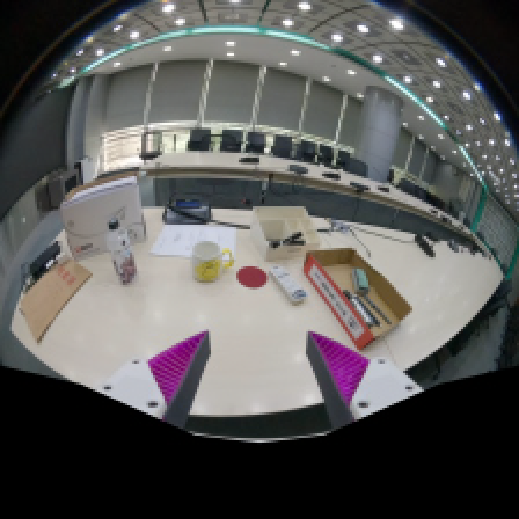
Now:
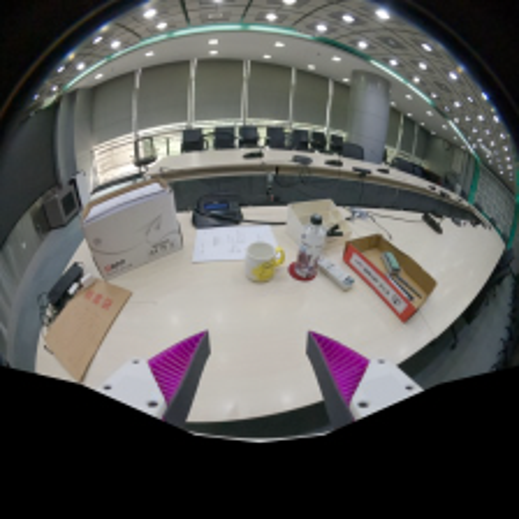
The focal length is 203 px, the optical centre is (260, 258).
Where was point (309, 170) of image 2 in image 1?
[302, 180]
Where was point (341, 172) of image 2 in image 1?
[337, 186]
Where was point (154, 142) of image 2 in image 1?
[162, 137]
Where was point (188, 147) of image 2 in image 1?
[193, 146]
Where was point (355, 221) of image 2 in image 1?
[333, 233]
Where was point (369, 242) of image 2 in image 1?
[339, 256]
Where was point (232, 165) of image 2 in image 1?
[227, 168]
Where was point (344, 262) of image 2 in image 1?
[303, 274]
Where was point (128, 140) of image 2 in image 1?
[138, 132]
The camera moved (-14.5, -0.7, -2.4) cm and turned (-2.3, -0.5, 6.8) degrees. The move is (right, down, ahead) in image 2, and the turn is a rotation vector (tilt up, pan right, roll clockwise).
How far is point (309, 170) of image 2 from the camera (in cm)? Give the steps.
In image 1: (302, 180)
Lens distortion: too large to triangulate
Estimated depth ≈ 187.6 cm
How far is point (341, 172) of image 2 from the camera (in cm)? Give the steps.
In image 1: (337, 186)
Lens distortion: too large to triangulate
Estimated depth ≈ 194.1 cm
